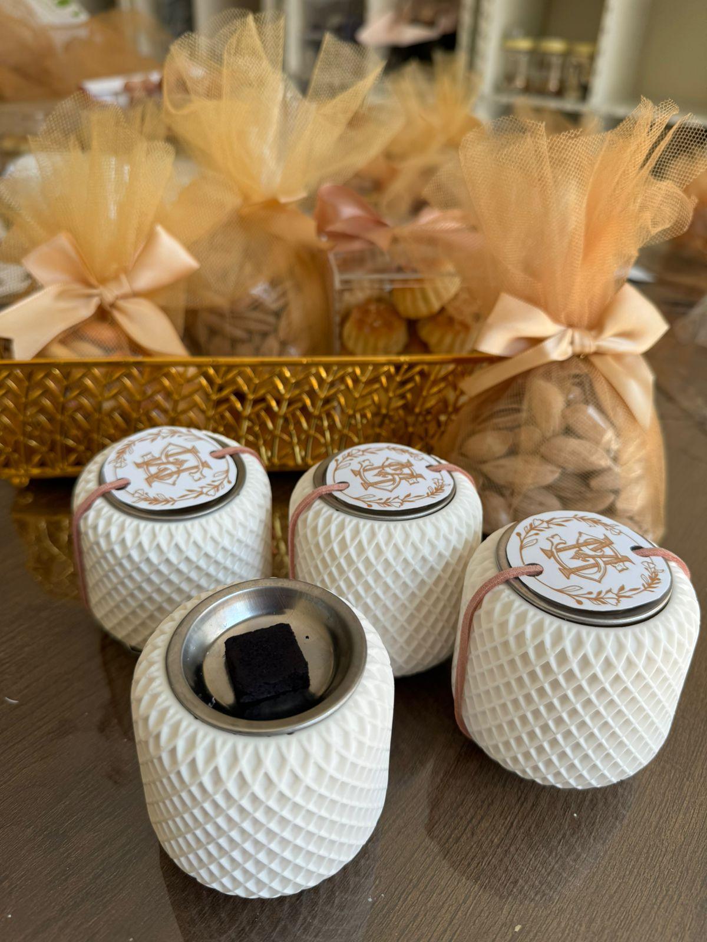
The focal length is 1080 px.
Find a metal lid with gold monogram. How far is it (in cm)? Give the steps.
Pixel: (584, 567)
Edge pixels: (499, 539), (669, 596)
Apparent size = √((669 − 499)² + (596 − 539)²) = 179 px
Actual size ≈ 5.9 cm
Distance = focal length × actual size / apparent size = 1080 × 5.9 / 179 = 35.6 cm
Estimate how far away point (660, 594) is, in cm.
34.6
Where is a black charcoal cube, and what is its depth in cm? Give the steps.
Pixel: (266, 664)
Edge pixels: (228, 671), (304, 657)
Apparent size = √((304 − 228)² + (671 − 657)²) = 77 px
Actual size ≈ 2.3 cm
Distance = focal length × actual size / apparent size = 1080 × 2.3 / 77 = 32.3 cm
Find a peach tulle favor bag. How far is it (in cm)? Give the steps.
Pixel: (268, 175)
Edge pixels: (262, 353), (273, 17)
Apparent size = √((273 − 262)² + (353 − 17)²) = 336 px
Actual size ≈ 16.2 cm
Distance = focal length × actual size / apparent size = 1080 × 16.2 / 336 = 52.1 cm
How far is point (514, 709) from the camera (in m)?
0.355
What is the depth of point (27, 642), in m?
0.422
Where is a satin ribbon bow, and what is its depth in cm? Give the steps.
Pixel: (565, 343)
Edge pixels: (477, 341), (653, 345)
Apparent size = √((653 − 477)² + (345 − 341)²) = 176 px
Actual size ≈ 7.2 cm
Distance = focal length × actual size / apparent size = 1080 × 7.2 / 176 = 44.2 cm
